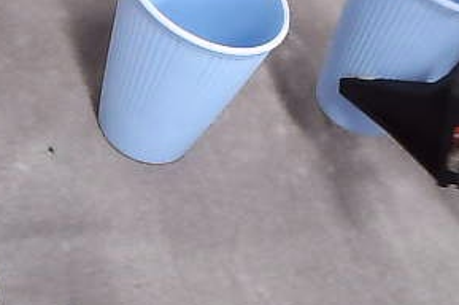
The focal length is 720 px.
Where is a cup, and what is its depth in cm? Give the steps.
Position in the image: (202, 13)
Endpoints: (111, 35), (259, 62)
Apparent size = sqrt((259 - 111)^2 + (62 - 35)^2) = 150 px
Physical size ≈ 7.6 cm
Distance from the camera = focal length * physical size / apparent size = 720 * 7.6 / 150 = 36.5 cm
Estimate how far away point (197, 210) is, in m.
0.401
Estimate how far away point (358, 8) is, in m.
0.407
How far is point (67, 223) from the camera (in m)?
0.362
